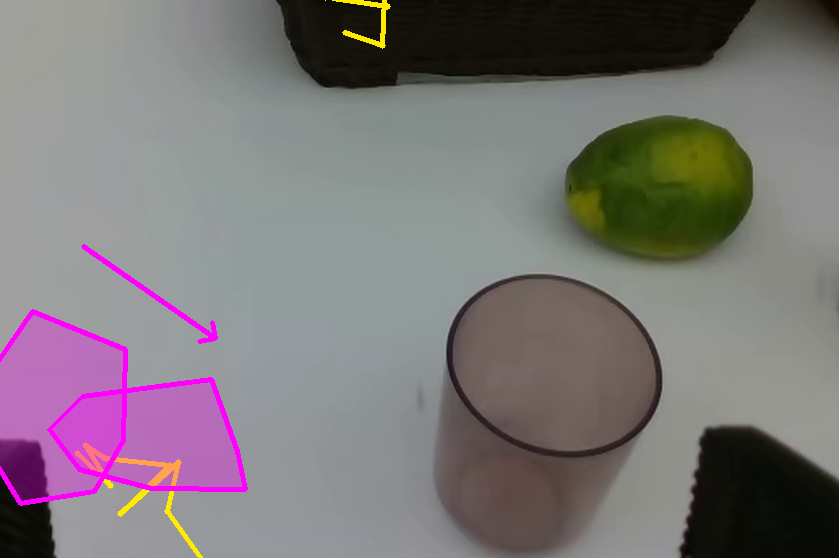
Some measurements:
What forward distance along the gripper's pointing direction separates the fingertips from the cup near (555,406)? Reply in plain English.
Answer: The approach-axis offset between the TCP and the cup near (555,406) is 19.7 centimeters.
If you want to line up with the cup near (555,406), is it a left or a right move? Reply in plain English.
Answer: In this image, the cup near (555,406) sits on the gripper's right.
